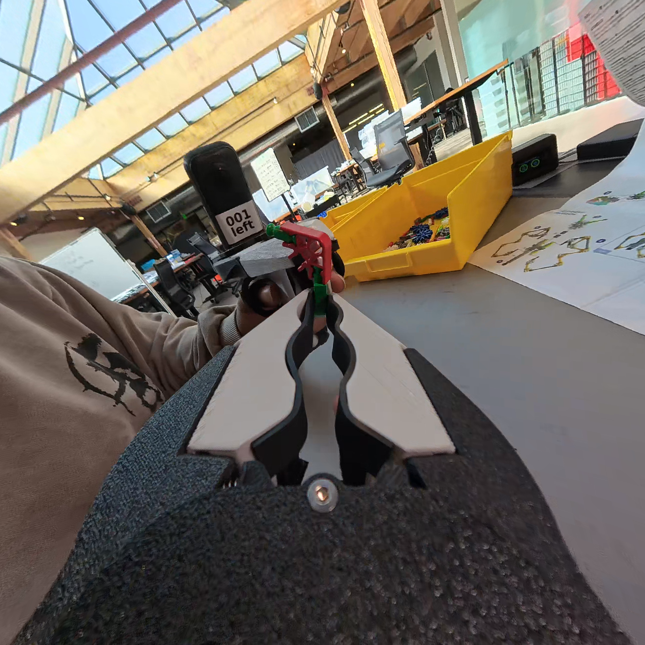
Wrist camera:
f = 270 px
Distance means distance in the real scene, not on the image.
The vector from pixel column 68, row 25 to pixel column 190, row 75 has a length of 79.8 inches.
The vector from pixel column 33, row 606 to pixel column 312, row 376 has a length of 10.0 inches.
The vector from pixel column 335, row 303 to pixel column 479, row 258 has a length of 13.0 inches.
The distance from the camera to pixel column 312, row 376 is 13.2 inches.
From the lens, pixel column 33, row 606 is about 6.1 inches away.
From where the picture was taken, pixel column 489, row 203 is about 15.9 inches away.
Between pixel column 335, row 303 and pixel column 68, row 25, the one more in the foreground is pixel column 335, row 303.
